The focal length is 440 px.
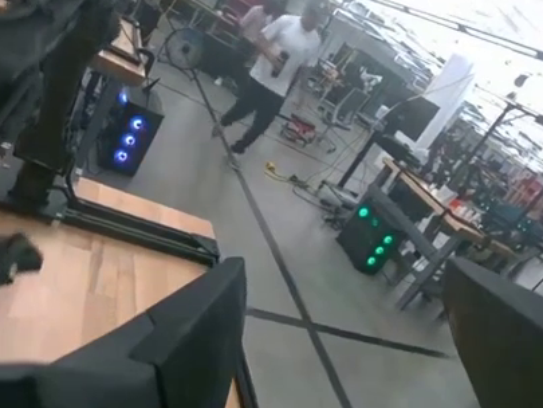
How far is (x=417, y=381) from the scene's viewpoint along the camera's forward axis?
283.2 centimetres

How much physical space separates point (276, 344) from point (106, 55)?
1.679 m

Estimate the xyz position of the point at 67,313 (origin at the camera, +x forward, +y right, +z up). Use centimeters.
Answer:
(64.9, -29.9, -16.1)

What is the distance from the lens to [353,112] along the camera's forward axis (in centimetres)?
555.5

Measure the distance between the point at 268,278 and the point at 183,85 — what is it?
11.551ft

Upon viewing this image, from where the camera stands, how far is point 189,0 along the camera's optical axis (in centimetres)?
524.9

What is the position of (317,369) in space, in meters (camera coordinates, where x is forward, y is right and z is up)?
(2.392, 0.257, -0.924)

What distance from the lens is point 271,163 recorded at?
16.648ft

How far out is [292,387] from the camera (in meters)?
2.173

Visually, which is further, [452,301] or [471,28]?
[471,28]

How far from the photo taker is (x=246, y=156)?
4.857 metres

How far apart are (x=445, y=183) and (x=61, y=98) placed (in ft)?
13.056

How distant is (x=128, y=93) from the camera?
2.905 metres

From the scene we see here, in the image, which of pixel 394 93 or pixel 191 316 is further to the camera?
pixel 394 93

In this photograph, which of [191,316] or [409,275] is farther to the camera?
[409,275]

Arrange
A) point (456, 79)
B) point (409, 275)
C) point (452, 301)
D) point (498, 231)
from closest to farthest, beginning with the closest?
point (452, 301) < point (498, 231) < point (409, 275) < point (456, 79)

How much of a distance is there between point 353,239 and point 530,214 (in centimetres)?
170.2

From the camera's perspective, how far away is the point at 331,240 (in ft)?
13.678

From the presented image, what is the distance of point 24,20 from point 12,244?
0.217 metres

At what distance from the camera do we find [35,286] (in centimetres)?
66.2

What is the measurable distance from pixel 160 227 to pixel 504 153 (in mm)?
4238

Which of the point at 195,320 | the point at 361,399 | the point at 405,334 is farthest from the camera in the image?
the point at 405,334

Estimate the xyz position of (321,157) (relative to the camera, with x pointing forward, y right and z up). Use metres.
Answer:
(5.750, 0.668, 0.615)
